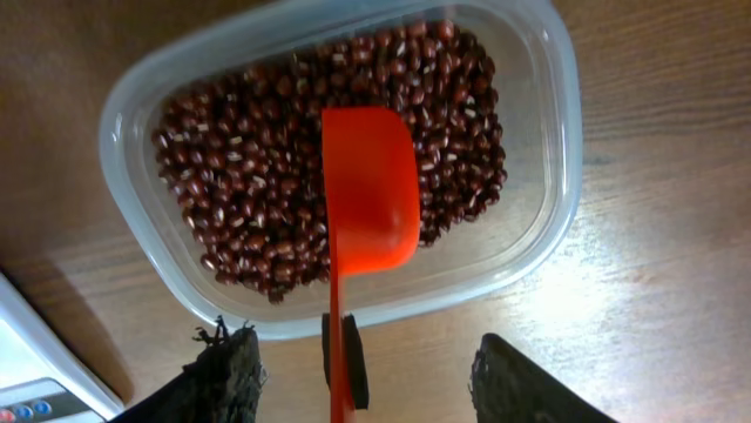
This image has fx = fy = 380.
To get the tool pointing straight at the container at (543, 188), which way do I go and by how much?
Answer:
That's 6.4 cm to the right and 1.9 cm up.
how far forward must the claw go to be level with the container at (543, 188)
Answer:
6.2 cm along the approach axis.
Measure how far the white scale at (53, 391) is from the gripper's fingertips.
Answer:
The fingertips are 26.8 cm from the white scale at (53, 391).
